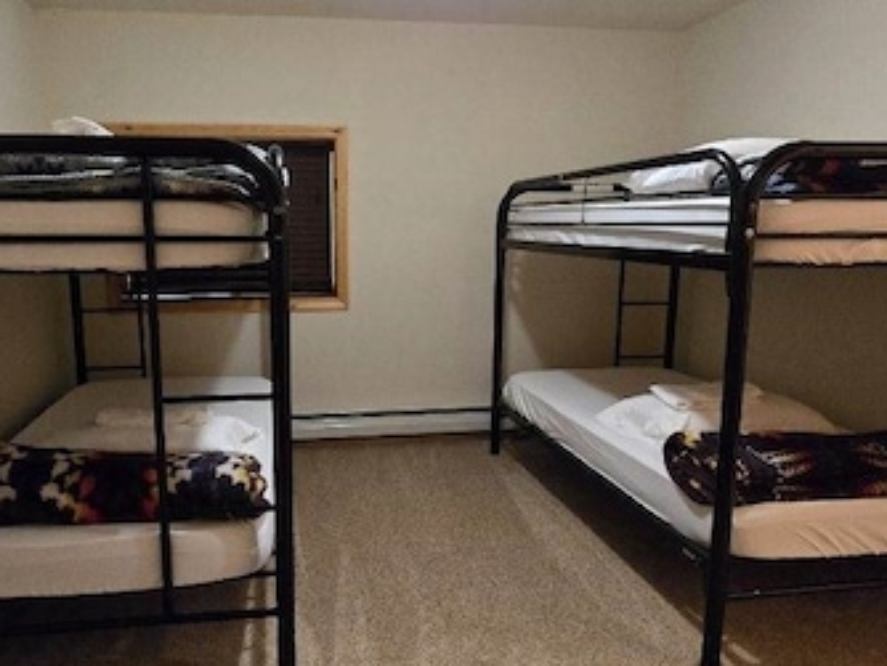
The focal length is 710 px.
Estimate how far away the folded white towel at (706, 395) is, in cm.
245.5
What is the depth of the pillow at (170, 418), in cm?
232.6
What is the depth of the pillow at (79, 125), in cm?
174.3
